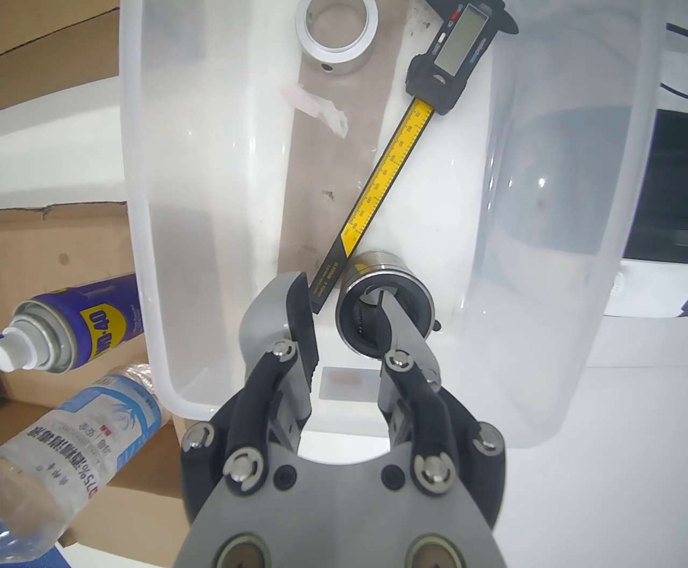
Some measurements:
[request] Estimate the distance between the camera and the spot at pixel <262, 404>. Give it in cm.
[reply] Looks like 7.8 centimeters.
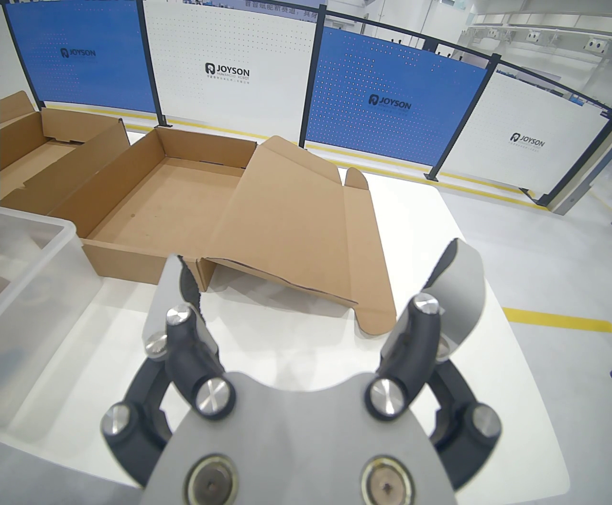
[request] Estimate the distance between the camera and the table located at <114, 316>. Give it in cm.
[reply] Looks like 26.1 centimeters.
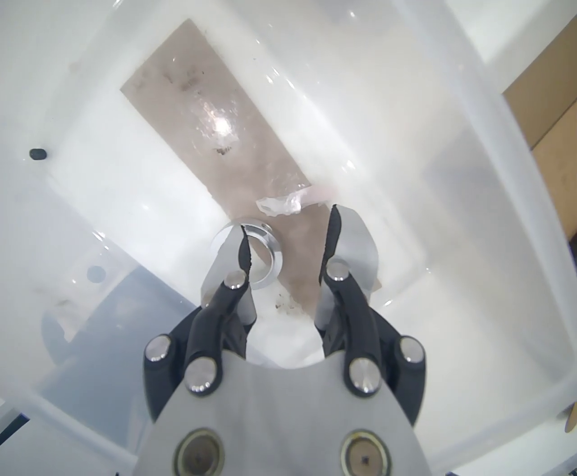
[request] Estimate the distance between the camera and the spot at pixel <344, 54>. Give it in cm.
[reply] Looks like 11.9 centimeters.
